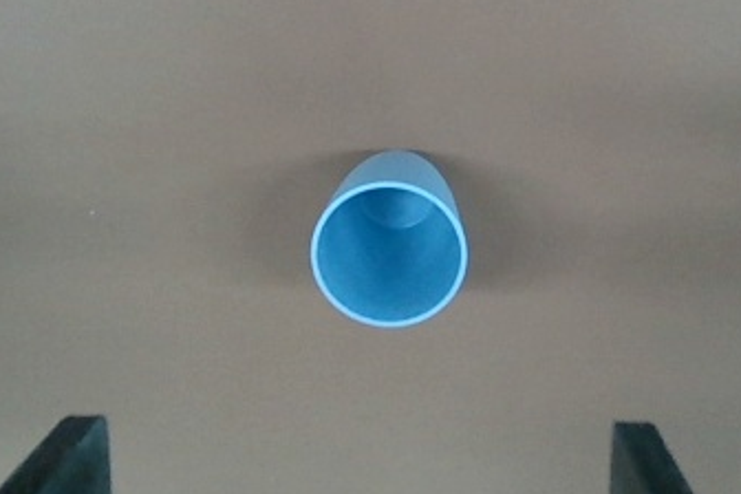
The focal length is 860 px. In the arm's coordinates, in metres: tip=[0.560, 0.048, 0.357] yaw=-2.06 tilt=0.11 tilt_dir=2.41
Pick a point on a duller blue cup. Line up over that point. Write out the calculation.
Duller blue cup: pixel (391, 239)
Spot straight below the gripper: (416, 98)
Error right in the picture ≈ -0.015 m
Error up in the picture ≈ -0.084 m
Picture right, in the arm's axes = (cos(yaw), sin(yaw)) = (cos(-2.06), sin(-2.06)) = (-0.470, -0.883)
Picture up, in the arm's axes = (-sin(yaw), cos(yaw)) = (0.883, -0.470)
Move = error right · picture right + error up · picture up = -0.015 · (-0.470, -0.883) + (-0.084) · (0.883, -0.470) = (-0.067, 0.053) m
New position = tip + move = (0.560, 0.048) + (-0.067, 0.053) = (0.493, 0.101) m
Distance to move = √((-0.067)² + 0.053²) = 0.085 m
Already lined up (within 0.02 m)? 0.085 ≥ 0.02, so no
